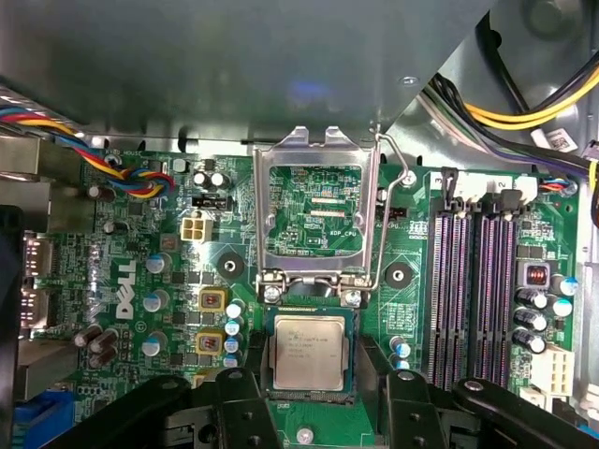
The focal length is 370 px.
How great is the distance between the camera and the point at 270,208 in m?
0.15

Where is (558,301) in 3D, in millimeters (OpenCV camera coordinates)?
(113, 30, 159)

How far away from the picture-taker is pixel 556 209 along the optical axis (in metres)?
0.17

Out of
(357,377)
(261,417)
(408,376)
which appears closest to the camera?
(261,417)

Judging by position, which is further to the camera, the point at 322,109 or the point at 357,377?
the point at 357,377

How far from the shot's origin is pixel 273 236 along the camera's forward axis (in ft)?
0.55

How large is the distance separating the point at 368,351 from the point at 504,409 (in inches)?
2.18

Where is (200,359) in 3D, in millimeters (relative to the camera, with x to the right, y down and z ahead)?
(-43, 58, 166)

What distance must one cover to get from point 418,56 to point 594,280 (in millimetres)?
160

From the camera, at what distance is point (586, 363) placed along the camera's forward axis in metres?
0.18

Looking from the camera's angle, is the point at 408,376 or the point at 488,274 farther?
the point at 488,274

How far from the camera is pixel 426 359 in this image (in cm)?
16.5

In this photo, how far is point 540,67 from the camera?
178mm

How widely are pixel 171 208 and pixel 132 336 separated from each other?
6.1 centimetres

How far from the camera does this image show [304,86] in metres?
0.11

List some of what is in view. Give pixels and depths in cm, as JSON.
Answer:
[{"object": "socket", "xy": [311, 396], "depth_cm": 16.3}, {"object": "load plate", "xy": [314, 200], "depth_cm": 16.8}, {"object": "cpu", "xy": [309, 354], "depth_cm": 15.9}]

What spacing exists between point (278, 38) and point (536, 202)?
0.14 m

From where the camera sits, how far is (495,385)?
105mm
